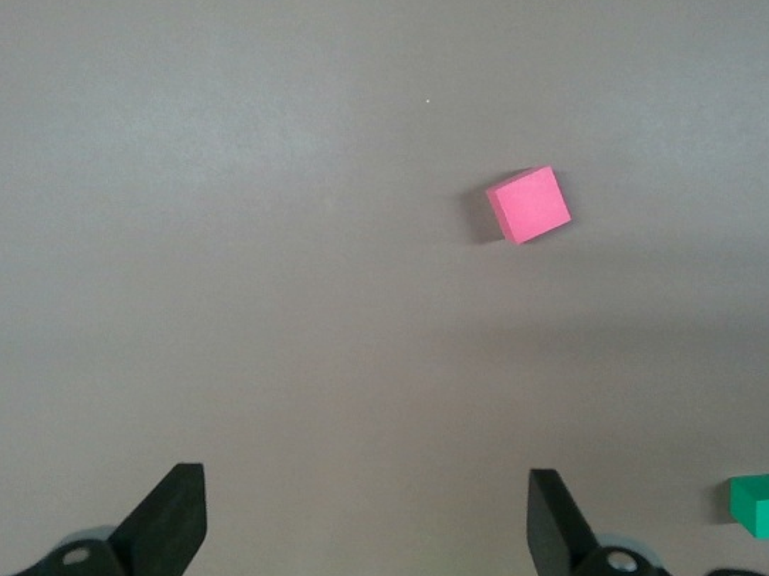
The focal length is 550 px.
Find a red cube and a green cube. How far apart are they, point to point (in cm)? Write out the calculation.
Red cube: pixel (529, 206), depth ≈ 54.6 cm
Green cube: pixel (765, 505), depth ≈ 61.8 cm
Offset in the image plane ≈ 43.4 cm
Depth offset = 61.8 − 54.6 = 7.2 cm
Total distance = √(offset in the image plane² + depth offset²) = √(43.4² + 7.2²) = 44.0 cm
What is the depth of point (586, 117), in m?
0.585
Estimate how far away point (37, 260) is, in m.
0.616
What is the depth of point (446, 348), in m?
0.634
